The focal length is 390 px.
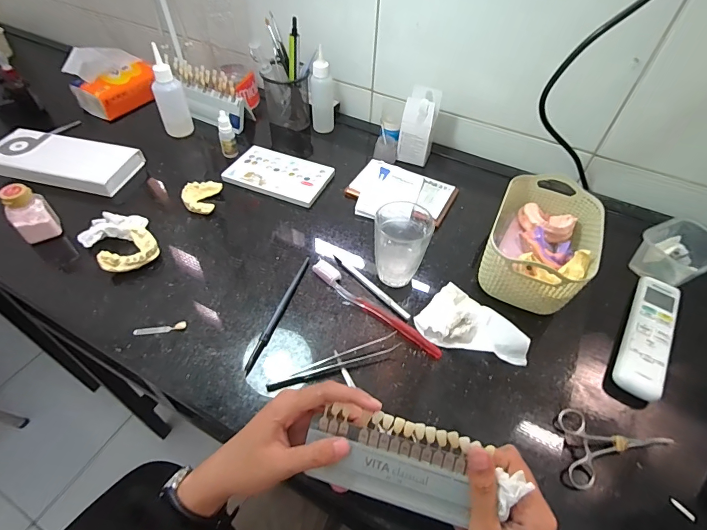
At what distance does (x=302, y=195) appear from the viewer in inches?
22.80

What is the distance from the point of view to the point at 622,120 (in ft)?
1.907

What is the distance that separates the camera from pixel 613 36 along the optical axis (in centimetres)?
51.3

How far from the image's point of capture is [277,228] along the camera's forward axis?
0.546 m

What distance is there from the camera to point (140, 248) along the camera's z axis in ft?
1.640

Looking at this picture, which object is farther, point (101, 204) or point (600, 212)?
point (101, 204)

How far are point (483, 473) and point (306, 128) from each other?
666 mm

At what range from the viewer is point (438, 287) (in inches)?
19.56

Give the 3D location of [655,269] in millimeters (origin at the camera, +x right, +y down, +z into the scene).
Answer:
(422, 6, 542)

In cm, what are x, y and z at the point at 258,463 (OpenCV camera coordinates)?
(-7.4, 15.5, 30.2)

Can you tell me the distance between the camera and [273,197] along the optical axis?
0.585 metres

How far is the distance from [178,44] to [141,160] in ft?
0.861

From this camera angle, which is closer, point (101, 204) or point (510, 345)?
point (510, 345)

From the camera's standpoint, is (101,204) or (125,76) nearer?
(101,204)

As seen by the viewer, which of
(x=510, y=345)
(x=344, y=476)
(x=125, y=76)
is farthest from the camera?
(x=125, y=76)

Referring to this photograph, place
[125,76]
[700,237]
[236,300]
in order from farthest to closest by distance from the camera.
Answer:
[125,76]
[700,237]
[236,300]

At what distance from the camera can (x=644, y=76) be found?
53.2 cm

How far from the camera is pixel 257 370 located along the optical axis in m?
0.411

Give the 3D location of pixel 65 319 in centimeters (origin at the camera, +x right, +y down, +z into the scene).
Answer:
(-32.5, 6.1, 43.8)

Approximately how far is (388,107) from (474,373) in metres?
0.461

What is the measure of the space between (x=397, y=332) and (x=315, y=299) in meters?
0.107

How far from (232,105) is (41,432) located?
1140 millimetres

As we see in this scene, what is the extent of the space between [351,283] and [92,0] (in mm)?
969
